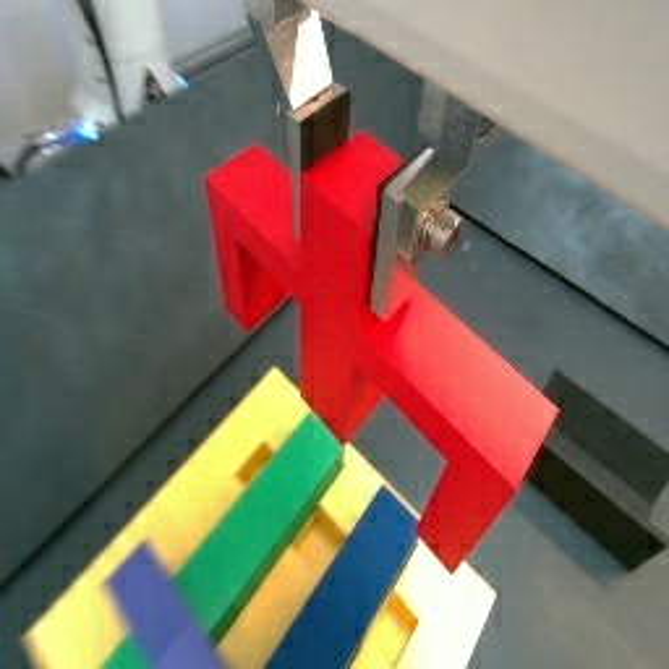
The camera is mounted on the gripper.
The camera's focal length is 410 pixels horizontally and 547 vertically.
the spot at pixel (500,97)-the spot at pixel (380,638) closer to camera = spot at pixel (500,97)
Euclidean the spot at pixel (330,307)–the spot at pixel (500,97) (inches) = 3.8
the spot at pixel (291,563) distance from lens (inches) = 11.7
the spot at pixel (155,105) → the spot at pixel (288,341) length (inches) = 8.9
